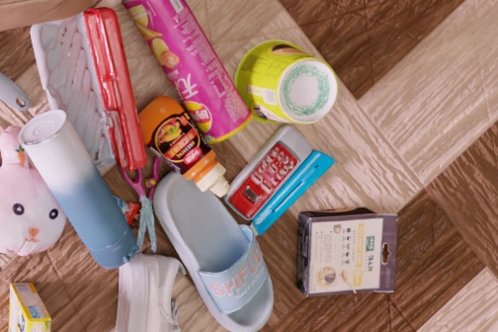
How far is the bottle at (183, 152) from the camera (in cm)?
114.4
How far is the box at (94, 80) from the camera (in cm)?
110.4
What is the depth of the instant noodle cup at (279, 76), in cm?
114.1
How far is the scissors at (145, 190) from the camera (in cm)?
117.5
